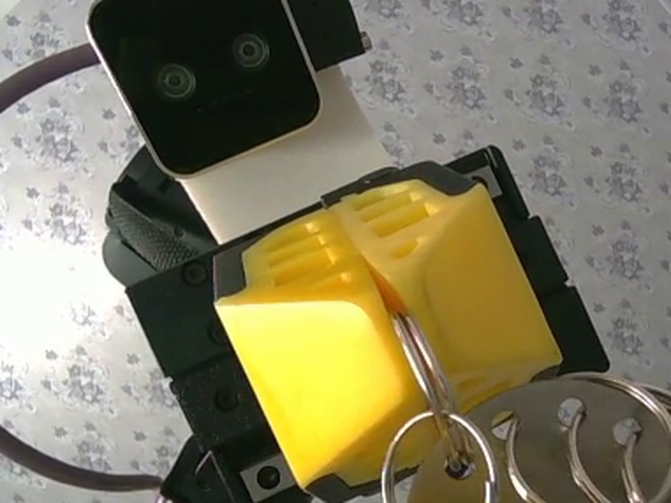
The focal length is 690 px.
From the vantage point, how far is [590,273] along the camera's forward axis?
0.744 meters

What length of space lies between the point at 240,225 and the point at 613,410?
109 mm

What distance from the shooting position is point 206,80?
165 millimetres

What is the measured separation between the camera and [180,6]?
0.526ft

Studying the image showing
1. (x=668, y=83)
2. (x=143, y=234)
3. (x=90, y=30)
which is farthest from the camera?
(x=668, y=83)

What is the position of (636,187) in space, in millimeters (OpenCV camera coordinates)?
(335, -72, 738)

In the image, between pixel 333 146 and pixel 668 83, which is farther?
pixel 668 83

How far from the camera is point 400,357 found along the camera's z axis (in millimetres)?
91

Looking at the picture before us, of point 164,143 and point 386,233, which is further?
point 164,143

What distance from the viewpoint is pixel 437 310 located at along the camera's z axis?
0.094 m

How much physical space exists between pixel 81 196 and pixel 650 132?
2.033 ft

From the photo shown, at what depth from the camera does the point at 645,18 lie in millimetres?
731

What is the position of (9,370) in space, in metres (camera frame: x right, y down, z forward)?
(-0.351, 0.131, 0.785)

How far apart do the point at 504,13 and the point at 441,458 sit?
72.9 cm

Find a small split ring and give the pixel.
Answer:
[437,482]

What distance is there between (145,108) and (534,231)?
0.098 metres

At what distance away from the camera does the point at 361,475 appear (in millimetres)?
114

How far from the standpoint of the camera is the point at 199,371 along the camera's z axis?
16.9cm
